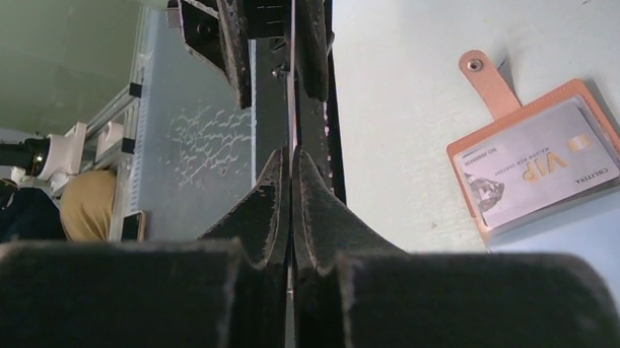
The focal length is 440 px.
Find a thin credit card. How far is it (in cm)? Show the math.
Location: (544, 160)
Edge pixels: (471, 196), (597, 136)
Span in pixels = √((597 − 471)² + (196 − 136)²) = 140 px
Actual span ≈ 8.7 cm
Distance from the camera = focal length × actual span / span in pixels = 440 × 8.7 / 140 = 27.3 cm
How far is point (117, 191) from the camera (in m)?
0.853
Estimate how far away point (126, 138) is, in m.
0.841
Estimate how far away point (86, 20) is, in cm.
153.5
